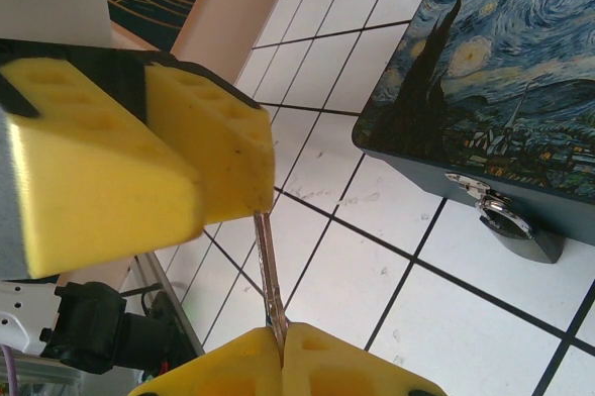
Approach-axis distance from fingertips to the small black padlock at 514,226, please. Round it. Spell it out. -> Ten centimetres
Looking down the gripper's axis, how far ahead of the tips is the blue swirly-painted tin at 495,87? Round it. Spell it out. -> Twelve centimetres
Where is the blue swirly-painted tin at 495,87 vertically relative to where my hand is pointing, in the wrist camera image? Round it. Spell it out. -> Up by four centimetres
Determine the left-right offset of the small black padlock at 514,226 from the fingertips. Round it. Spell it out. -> Right by twelve centimetres
